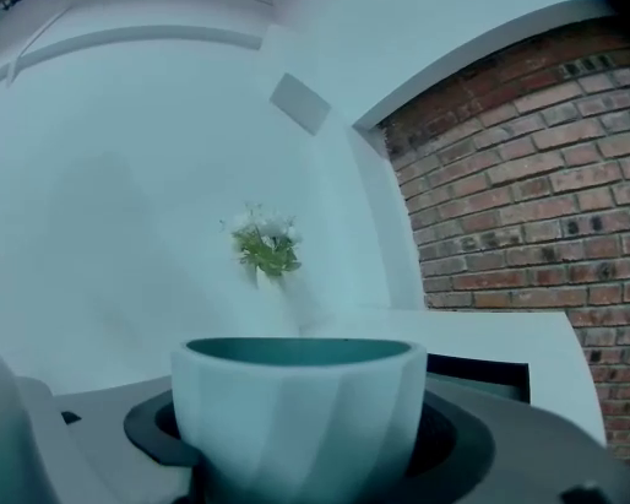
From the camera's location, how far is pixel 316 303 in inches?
22.04

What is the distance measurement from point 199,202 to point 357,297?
0.561 meters

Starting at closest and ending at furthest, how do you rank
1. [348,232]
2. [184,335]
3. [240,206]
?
[184,335]
[240,206]
[348,232]

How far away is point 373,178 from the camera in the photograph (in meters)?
0.599

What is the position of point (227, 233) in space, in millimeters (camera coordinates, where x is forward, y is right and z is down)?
(447, -224, -51)

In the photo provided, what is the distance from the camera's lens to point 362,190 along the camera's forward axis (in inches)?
22.18

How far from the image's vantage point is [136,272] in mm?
304

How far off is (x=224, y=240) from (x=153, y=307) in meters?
0.233

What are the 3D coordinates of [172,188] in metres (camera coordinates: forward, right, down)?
(0.384, -0.353, -0.171)

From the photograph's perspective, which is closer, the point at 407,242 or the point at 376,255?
the point at 376,255

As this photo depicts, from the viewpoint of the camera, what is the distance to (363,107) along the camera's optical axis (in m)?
0.557

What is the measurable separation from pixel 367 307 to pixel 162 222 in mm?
639

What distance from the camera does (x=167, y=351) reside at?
0.306 meters

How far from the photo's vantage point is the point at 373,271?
566 mm

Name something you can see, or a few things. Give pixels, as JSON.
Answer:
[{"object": "cup", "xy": [299, 389]}]

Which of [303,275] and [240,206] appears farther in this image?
[303,275]

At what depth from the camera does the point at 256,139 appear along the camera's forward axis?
55.6cm

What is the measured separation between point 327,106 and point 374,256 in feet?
1.814
